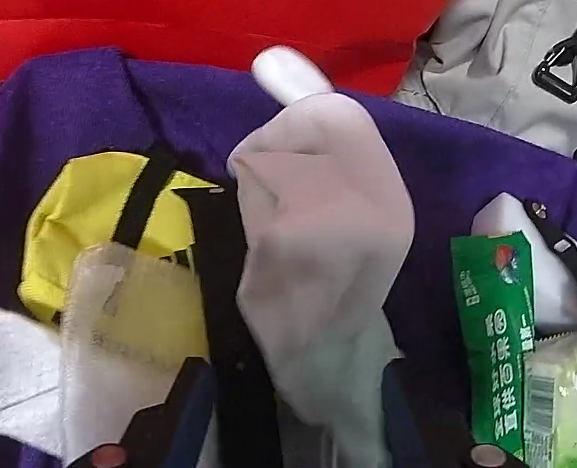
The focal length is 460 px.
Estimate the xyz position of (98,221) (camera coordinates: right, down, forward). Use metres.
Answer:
(-0.066, -0.005, 0.149)

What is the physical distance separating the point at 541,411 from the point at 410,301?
0.263 ft

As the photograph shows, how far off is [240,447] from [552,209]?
233mm

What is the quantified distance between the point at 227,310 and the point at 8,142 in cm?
10.8

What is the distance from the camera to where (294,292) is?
0.104 m

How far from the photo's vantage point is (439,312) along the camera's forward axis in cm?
20.4

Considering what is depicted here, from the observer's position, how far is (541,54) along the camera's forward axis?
22.1cm

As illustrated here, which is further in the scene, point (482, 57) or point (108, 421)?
point (482, 57)

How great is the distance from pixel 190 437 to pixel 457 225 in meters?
0.192

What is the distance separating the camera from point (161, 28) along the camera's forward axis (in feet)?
0.574

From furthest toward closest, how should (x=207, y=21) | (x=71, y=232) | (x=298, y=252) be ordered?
(x=207, y=21) → (x=71, y=232) → (x=298, y=252)

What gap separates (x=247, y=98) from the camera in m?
0.197

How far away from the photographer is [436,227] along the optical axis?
22.8 cm

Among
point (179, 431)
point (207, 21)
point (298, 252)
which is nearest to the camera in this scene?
point (179, 431)

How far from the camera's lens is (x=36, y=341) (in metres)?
0.114

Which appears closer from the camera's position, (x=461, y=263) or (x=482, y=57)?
(x=461, y=263)

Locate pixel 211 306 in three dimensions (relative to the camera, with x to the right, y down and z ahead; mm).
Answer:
(-25, 24, 148)

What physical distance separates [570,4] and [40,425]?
1.045 feet

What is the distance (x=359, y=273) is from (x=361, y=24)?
134 mm

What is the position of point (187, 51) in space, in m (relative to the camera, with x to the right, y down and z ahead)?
(-0.045, -0.081, 0.188)

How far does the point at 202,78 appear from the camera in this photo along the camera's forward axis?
0.188 meters

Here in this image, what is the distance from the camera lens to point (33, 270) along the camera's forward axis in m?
0.131
